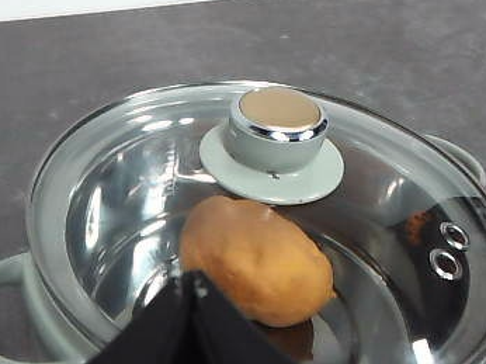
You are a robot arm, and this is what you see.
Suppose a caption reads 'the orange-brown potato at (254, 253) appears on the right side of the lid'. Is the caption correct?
no
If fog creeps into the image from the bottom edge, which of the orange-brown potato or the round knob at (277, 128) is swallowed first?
the orange-brown potato
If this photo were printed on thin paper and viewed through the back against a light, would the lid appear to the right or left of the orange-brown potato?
left
